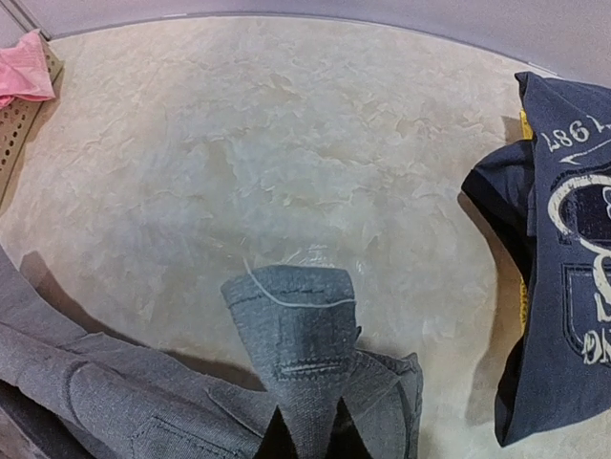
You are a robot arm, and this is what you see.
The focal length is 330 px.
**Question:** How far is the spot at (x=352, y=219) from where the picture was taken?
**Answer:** Approx. 10 in

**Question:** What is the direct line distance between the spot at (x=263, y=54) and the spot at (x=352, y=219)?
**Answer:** Approx. 8 in

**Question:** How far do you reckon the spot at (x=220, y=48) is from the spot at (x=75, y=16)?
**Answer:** Approx. 15 in

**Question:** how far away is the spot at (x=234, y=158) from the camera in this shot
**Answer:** Approx. 11 in

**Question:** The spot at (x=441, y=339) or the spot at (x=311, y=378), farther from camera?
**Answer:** The spot at (x=441, y=339)

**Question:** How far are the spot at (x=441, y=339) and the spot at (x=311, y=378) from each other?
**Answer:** Approx. 8 in

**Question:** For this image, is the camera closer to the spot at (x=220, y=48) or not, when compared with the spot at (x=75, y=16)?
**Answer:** Yes

